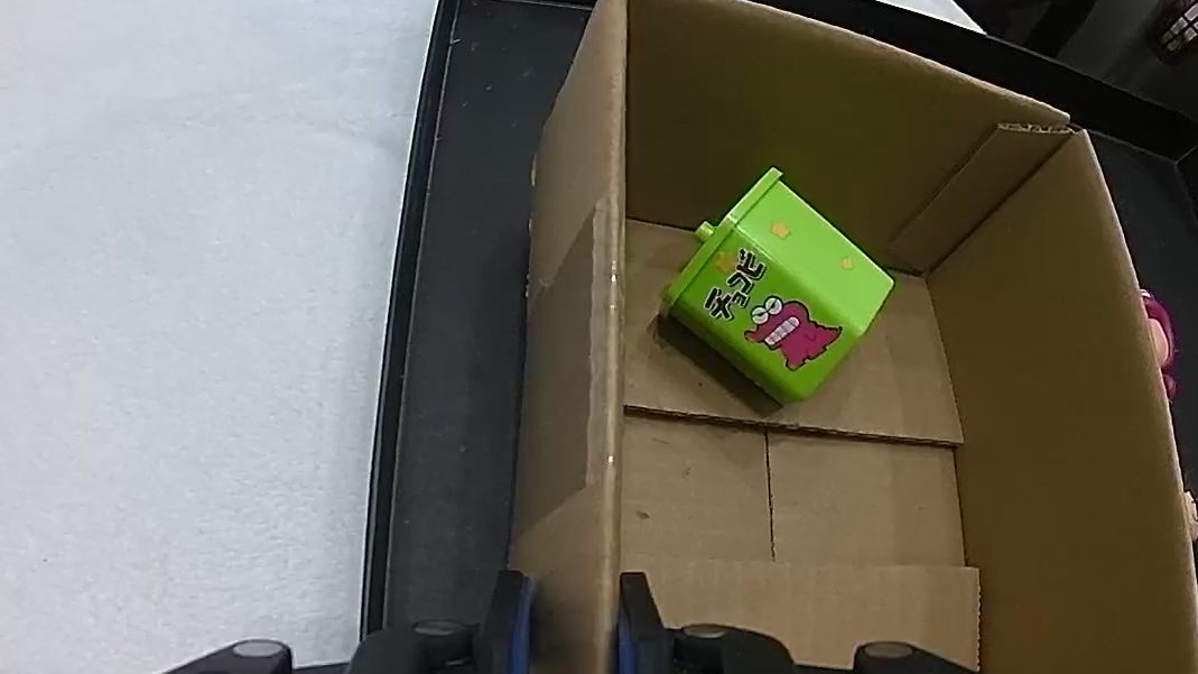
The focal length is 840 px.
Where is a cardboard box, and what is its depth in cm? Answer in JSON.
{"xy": [977, 497], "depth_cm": 24.3}
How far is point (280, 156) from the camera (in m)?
0.270
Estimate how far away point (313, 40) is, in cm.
29.6
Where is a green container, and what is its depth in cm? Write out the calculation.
Position in the image: (779, 289)
Edge pixels: (704, 223), (846, 355)
Apparent size = sqrt((846 - 704)**2 + (355 - 223)**2) = 194 px
True size ~ 5.2 cm
Depth = focal length * true size / apparent size = 840 * 5.2 / 194 = 22.5 cm
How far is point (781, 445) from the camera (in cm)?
25.1
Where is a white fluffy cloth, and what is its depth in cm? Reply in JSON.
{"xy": [50, 132], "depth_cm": 25.6}
